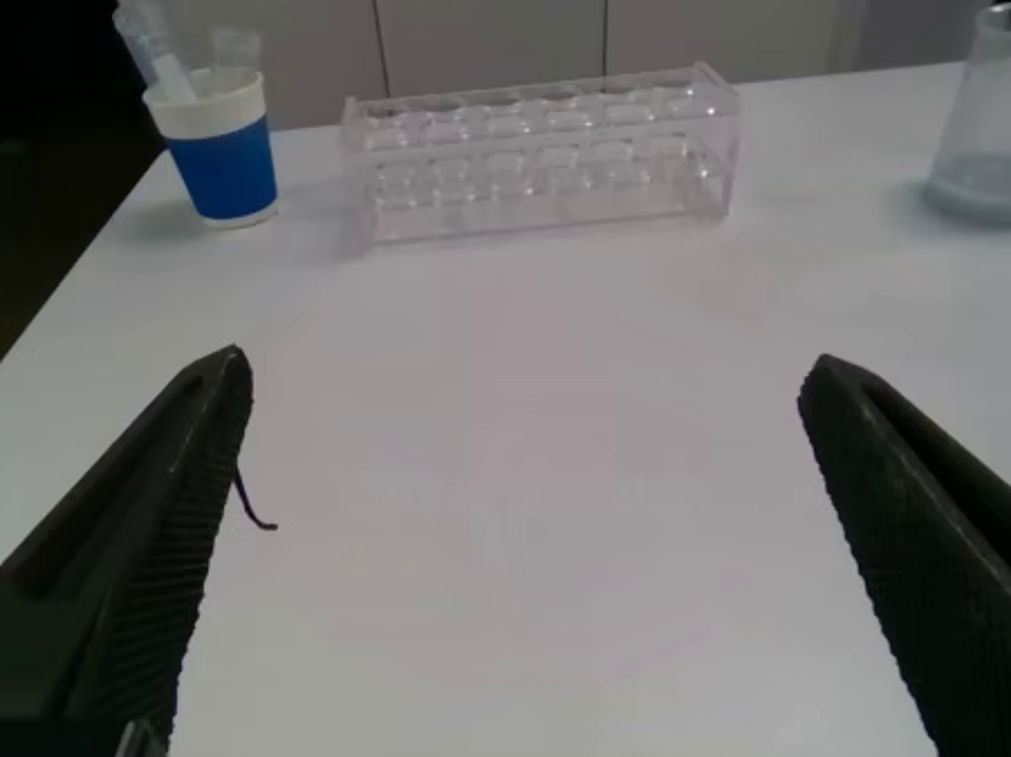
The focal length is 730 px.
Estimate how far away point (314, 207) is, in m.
0.526
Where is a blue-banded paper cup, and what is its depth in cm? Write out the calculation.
Pixel: (214, 126)
Opposite edges: (204, 97), (220, 224)
Apparent span = sqrt((220 - 204)**2 + (224 - 97)**2) = 128 px
Real span ~ 8.6 cm
Distance = focal length * real span / apparent span = 730 * 8.6 / 128 = 49.0 cm
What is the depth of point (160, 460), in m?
0.091
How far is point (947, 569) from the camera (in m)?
0.081
